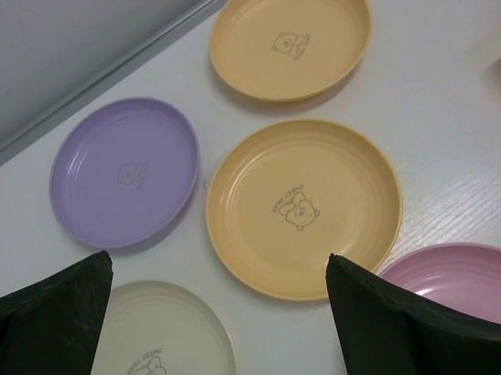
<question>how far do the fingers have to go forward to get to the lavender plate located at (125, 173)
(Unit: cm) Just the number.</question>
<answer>25.7</answer>
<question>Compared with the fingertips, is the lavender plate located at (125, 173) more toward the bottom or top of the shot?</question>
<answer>top</answer>
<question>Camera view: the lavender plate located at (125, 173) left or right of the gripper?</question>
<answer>left</answer>
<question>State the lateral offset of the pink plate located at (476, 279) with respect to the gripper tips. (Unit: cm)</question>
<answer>right 23.1</answer>
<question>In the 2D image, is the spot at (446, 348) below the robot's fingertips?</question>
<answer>yes</answer>
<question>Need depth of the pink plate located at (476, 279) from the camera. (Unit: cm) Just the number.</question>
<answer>33.1</answer>
